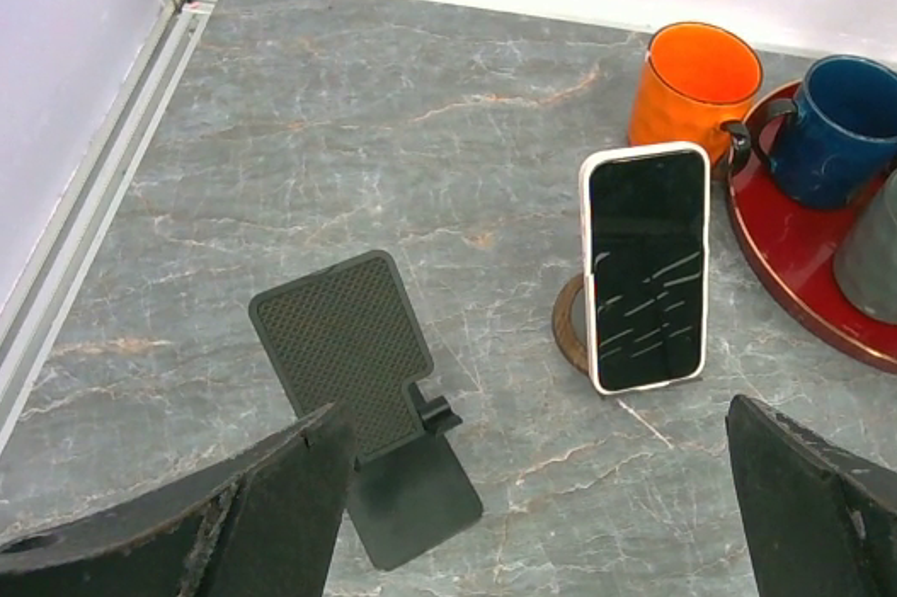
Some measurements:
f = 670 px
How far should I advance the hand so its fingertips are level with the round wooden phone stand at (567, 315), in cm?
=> 22.4 centimeters
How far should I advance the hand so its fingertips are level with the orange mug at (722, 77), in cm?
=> 39.9 centimeters
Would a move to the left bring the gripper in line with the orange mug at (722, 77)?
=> no
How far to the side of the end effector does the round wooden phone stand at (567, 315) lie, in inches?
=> right by 0.6 inches
